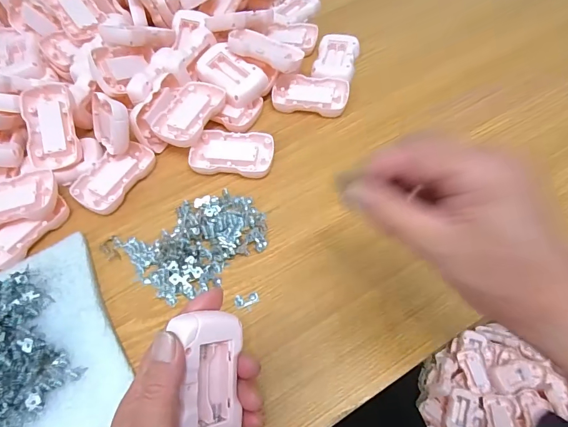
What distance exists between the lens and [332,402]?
0.288m

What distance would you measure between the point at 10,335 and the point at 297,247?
252mm

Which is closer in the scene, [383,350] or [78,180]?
[383,350]

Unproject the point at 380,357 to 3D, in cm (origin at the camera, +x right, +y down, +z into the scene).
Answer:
(7.6, 11.3, 30.4)

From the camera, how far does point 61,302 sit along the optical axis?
327 mm

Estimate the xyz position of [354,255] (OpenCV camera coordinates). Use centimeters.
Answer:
(6.3, 3.7, 34.6)

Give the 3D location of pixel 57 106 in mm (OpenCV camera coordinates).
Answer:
(-247, -116, 403)

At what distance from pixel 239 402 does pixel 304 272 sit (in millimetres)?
125

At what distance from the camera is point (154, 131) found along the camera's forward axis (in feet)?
1.346

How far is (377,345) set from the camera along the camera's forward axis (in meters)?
0.309

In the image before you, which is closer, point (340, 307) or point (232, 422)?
point (232, 422)

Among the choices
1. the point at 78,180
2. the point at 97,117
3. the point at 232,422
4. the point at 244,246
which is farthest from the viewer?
the point at 97,117

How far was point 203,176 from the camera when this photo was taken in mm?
407

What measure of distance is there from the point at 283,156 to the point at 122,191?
0.575 feet

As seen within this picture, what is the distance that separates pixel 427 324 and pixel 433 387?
59.6 cm

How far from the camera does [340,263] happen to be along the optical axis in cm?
34.5

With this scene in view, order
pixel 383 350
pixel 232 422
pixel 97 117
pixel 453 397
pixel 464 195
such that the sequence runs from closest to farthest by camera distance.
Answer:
pixel 464 195, pixel 232 422, pixel 383 350, pixel 97 117, pixel 453 397

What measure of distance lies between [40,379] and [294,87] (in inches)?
15.20

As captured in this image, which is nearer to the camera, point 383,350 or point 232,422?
point 232,422

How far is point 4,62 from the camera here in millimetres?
466

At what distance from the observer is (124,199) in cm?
39.2

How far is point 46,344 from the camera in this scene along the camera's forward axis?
29.7cm

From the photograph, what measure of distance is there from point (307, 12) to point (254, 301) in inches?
17.10
